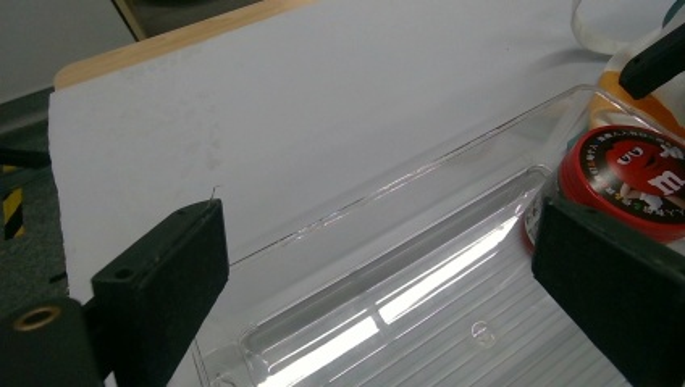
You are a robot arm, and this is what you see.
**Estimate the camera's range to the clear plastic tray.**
225 mm.

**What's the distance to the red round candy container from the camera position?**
166 mm.

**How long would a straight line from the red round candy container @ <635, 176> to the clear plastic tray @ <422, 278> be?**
124 mm.

